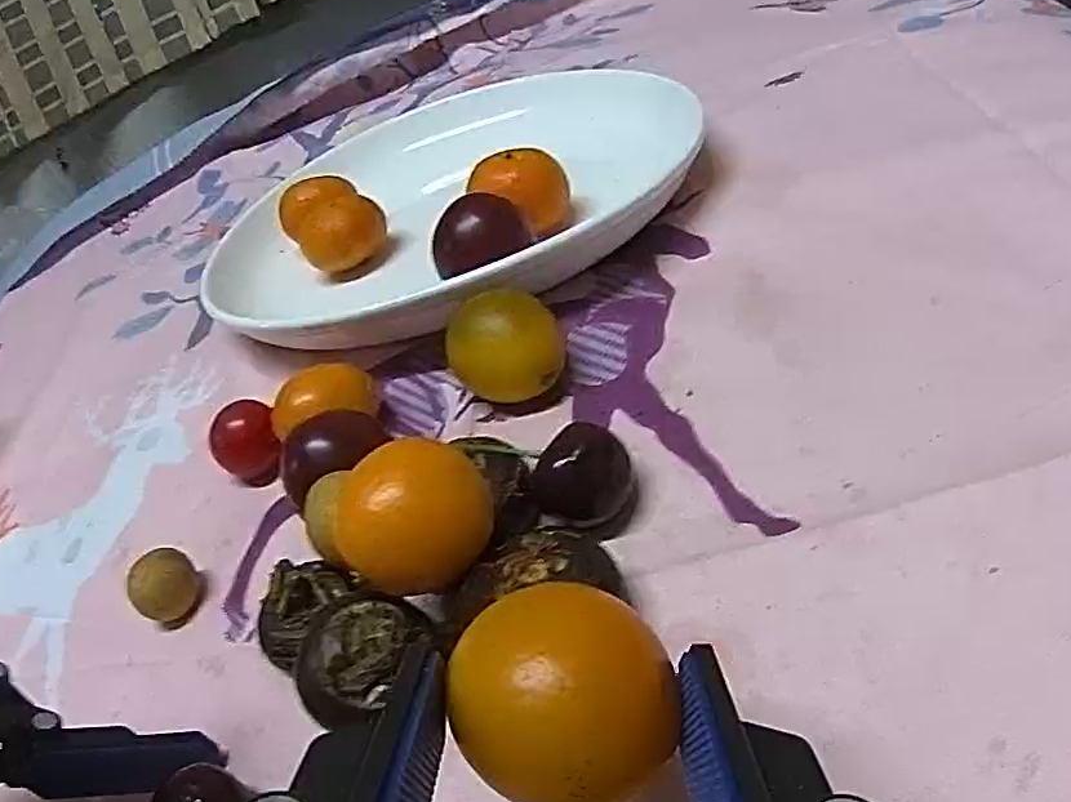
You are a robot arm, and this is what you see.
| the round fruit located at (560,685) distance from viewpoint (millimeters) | 107 |
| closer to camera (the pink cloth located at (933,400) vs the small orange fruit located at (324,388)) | pink cloth |
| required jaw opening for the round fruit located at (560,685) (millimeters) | 35 |
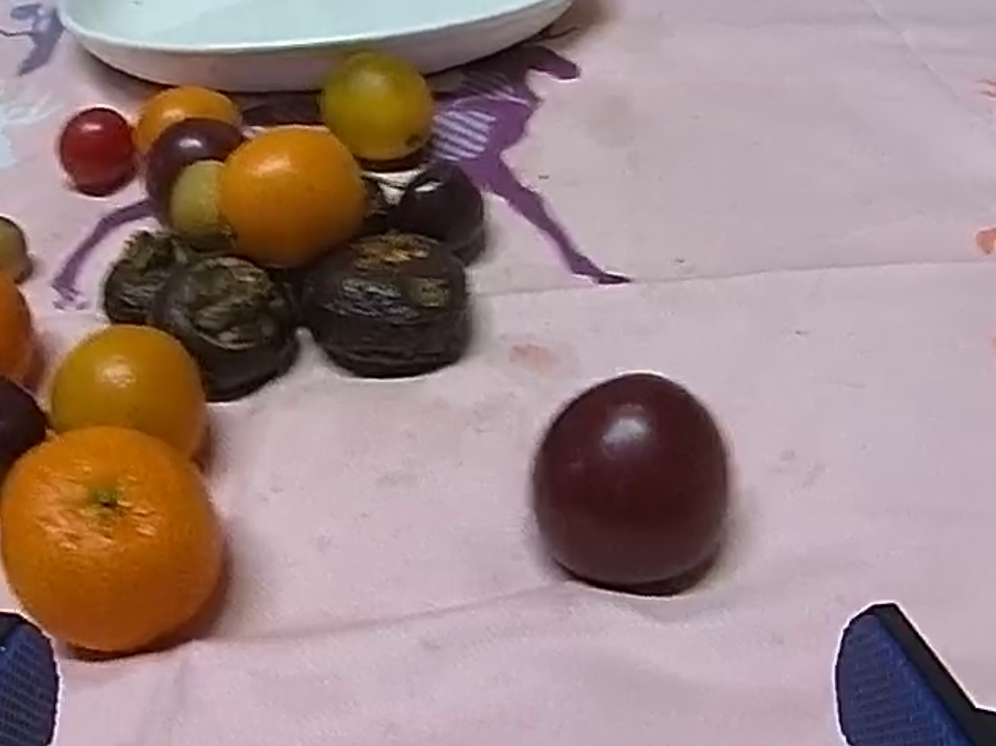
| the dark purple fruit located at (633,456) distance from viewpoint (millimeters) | 175 |
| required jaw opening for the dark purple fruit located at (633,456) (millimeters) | 37 |
